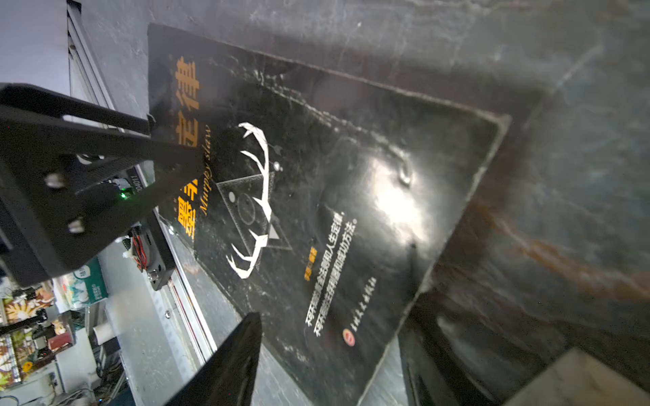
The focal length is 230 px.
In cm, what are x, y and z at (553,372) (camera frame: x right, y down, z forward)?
(6.7, 5.0, 6.8)

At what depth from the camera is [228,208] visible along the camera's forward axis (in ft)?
0.455

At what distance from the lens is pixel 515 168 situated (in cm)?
6.9

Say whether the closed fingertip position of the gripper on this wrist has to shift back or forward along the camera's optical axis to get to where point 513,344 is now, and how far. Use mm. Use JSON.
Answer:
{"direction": "back", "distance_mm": 18}

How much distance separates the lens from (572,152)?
61mm

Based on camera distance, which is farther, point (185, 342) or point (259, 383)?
point (185, 342)

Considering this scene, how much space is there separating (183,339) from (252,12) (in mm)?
320

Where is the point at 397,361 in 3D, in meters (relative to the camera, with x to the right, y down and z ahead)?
(0.031, 0.070, 0.102)

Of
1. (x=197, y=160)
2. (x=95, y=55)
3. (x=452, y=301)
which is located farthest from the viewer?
(x=95, y=55)

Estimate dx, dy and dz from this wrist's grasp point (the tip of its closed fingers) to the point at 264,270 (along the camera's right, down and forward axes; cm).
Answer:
(-3.4, -1.1, 3.3)

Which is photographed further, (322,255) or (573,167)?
(322,255)

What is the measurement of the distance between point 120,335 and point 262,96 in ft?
2.308

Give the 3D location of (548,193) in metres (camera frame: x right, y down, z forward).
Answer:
(0.063, -0.001, 0.065)

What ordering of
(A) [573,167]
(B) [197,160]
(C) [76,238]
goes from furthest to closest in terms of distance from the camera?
(B) [197,160] → (C) [76,238] → (A) [573,167]

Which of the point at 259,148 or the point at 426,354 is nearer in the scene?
the point at 426,354

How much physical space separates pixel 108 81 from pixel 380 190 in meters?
0.397

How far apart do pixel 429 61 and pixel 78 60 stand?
1.769ft

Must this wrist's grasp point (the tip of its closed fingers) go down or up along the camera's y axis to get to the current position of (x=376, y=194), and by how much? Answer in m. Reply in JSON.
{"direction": "up", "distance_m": 0.051}

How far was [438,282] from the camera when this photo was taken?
87mm

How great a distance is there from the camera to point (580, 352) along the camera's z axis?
0.066m

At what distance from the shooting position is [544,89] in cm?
6.3

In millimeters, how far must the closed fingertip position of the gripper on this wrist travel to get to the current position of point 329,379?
37

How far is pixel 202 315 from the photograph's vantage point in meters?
0.232

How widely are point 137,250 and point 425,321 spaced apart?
0.334 meters

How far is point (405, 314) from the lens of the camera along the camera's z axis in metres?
0.084

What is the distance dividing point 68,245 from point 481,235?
17.2cm

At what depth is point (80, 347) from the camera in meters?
0.718
